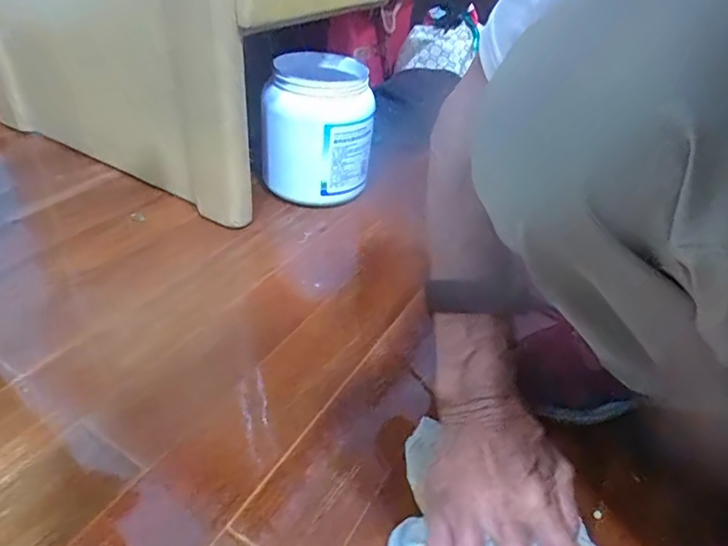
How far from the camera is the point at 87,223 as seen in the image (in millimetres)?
587

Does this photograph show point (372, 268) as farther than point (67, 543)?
Yes

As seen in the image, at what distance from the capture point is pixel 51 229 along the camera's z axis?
57.1 cm

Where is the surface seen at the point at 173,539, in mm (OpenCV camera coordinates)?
(-122, 170, 320)

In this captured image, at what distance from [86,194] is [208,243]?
19.5cm

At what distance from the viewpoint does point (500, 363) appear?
1.104 ft

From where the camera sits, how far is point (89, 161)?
27.68 inches

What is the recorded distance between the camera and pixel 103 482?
345 mm

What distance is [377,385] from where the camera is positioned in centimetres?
43.7

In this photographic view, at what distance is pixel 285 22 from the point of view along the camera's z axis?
513mm

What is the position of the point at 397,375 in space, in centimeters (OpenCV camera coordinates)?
(2.9, 9.1, 44.5)

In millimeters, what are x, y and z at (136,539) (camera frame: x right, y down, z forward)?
(-144, 169, 316)

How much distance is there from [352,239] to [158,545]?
1.243 ft

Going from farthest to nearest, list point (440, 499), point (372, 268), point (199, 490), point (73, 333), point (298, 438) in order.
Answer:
point (372, 268)
point (73, 333)
point (298, 438)
point (199, 490)
point (440, 499)

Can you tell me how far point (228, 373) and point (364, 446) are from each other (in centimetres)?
13.5

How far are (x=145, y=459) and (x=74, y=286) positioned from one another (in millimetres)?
236

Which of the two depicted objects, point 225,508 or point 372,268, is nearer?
point 225,508

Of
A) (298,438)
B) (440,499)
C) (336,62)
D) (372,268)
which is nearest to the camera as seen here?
(440,499)

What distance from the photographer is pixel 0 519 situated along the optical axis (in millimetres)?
321

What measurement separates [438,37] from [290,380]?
772mm

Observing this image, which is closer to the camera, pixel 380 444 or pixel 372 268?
pixel 380 444

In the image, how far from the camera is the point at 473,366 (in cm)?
34.2

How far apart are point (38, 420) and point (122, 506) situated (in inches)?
4.00
